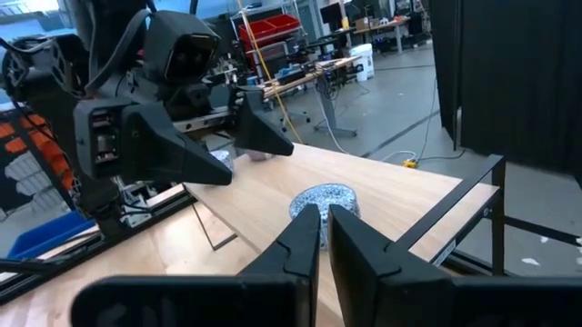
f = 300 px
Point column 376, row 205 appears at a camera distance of 30 centimetres.
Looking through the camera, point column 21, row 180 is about 226 centimetres away.
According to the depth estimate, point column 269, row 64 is 355 centimetres from the camera.
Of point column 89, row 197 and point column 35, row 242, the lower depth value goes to point column 89, row 197.
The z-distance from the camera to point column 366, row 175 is 36 centimetres.
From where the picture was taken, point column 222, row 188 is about 45 centimetres away.
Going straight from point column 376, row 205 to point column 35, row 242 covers 269 centimetres.
